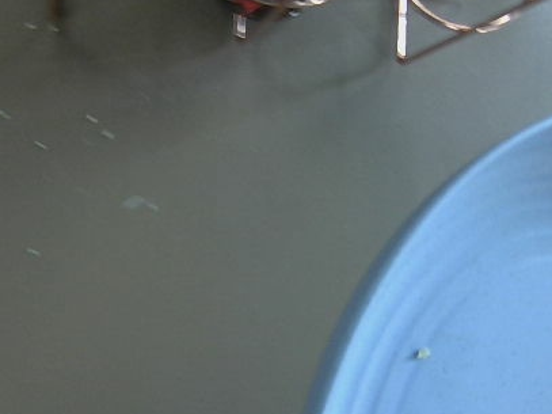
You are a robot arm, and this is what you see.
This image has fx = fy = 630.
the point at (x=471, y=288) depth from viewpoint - 8.0 inches
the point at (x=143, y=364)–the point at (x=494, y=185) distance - 6.2 inches
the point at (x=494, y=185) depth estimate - 7.6 inches
